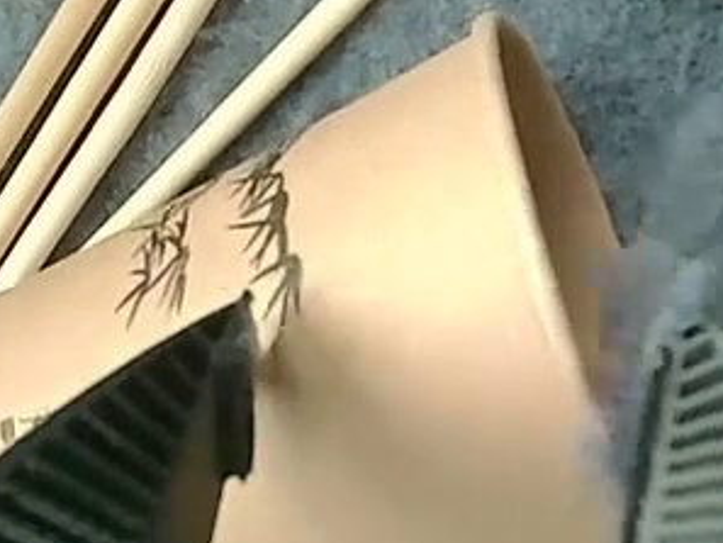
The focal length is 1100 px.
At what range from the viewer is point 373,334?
13.0cm

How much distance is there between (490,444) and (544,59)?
69 mm

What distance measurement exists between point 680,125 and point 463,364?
0.227 ft

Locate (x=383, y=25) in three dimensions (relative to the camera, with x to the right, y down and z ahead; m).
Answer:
(0.004, -0.038, 0.170)

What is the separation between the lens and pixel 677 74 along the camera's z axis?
170 millimetres

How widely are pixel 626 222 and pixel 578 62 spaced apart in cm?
2.8

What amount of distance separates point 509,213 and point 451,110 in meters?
0.017

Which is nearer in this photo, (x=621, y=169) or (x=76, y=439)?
(x=76, y=439)

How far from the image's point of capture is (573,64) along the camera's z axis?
0.170m

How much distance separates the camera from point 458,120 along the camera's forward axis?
0.424 ft

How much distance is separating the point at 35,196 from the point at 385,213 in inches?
3.05

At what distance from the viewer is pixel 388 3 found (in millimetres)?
169

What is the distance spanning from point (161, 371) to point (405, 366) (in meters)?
0.029

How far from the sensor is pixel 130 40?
0.559 feet

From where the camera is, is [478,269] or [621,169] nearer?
[478,269]

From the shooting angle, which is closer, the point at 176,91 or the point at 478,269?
the point at 478,269

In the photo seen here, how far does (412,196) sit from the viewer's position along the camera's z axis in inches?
5.09

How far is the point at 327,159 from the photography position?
142mm

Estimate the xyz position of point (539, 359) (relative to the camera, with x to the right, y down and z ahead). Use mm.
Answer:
(19, 9, 121)

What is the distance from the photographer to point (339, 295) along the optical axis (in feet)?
0.434

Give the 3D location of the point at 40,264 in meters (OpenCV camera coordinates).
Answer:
(-0.055, -0.001, 0.187)
